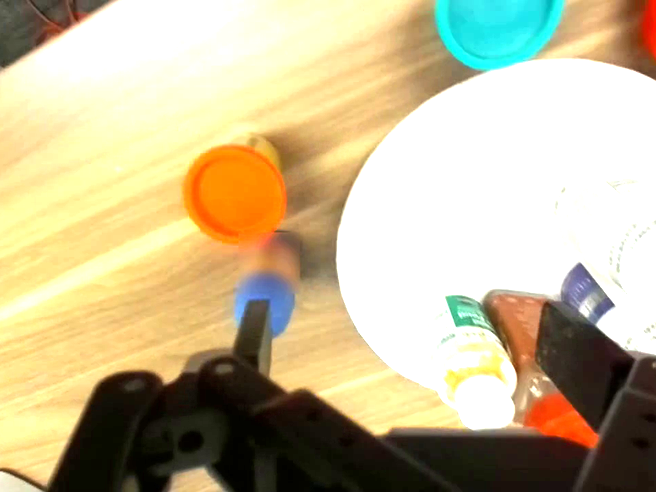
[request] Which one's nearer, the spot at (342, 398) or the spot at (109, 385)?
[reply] the spot at (109, 385)
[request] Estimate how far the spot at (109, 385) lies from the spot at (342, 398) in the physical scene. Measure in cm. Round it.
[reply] approximately 29 cm
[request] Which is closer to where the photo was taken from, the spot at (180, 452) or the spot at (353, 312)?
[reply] the spot at (180, 452)
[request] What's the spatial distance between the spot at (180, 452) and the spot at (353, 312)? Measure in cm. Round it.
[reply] approximately 21 cm
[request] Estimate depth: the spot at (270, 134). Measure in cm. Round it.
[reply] approximately 29 cm
